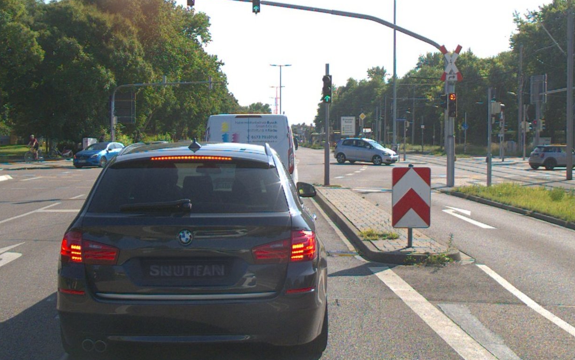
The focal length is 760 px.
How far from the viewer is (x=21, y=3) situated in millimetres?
54768

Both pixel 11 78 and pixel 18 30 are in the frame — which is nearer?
pixel 18 30

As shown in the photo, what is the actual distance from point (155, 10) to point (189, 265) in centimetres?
6269

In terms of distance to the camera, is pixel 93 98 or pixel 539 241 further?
pixel 93 98

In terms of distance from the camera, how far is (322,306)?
468cm

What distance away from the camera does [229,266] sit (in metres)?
4.66

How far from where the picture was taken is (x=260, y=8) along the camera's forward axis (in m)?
26.2

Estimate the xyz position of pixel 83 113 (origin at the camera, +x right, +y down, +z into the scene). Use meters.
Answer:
(-16.43, -5.07, 60.69)

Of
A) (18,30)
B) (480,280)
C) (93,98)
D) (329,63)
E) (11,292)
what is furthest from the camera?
(93,98)

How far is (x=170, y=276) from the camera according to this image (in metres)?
4.57

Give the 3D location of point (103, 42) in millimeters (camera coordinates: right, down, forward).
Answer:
(-13995, -9955, 57254)

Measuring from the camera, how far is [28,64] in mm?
52448

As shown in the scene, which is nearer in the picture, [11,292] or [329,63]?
[11,292]

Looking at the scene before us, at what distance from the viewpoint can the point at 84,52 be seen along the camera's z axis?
185 ft

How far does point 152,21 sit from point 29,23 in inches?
503

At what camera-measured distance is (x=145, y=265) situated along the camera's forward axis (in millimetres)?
4368

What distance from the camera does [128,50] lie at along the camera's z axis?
190 ft

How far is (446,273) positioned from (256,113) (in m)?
6.94

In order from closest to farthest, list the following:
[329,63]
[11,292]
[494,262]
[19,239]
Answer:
[11,292] < [494,262] < [19,239] < [329,63]

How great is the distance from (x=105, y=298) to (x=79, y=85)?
5192cm

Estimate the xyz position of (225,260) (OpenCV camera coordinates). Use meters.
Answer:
(-0.38, 0.46, 4.64)

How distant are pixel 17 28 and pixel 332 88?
35436mm

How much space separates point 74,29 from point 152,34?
373 inches
